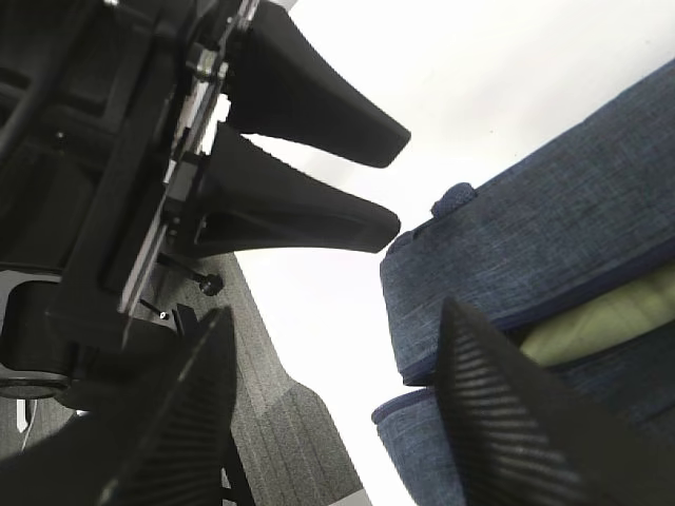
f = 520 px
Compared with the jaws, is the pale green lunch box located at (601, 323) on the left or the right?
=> Right.
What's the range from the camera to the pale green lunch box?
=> 0.181 m.
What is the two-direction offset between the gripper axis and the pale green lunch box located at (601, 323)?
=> Right: 0.093 m, then down: 0.030 m.
